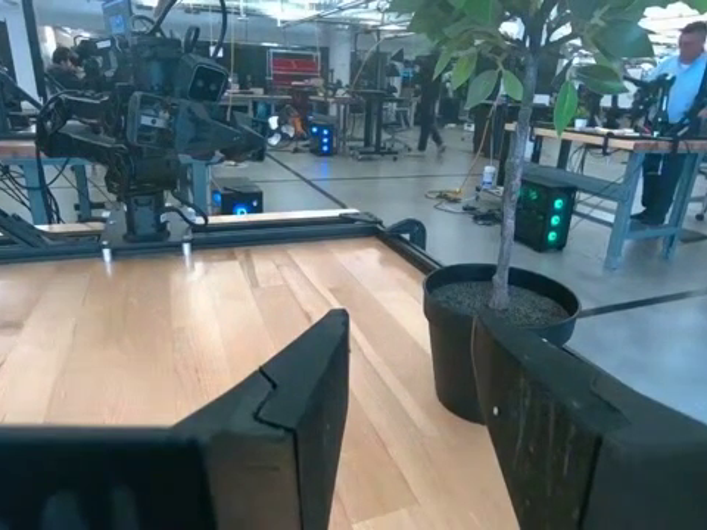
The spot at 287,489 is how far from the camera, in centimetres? 6.3 centimetres
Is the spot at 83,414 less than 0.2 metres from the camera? no
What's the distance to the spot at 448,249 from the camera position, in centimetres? 392.2 centimetres
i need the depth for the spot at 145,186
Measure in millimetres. 687 millimetres
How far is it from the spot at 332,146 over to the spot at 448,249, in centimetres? 238.7 centimetres
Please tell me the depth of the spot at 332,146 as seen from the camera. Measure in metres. 5.652 metres
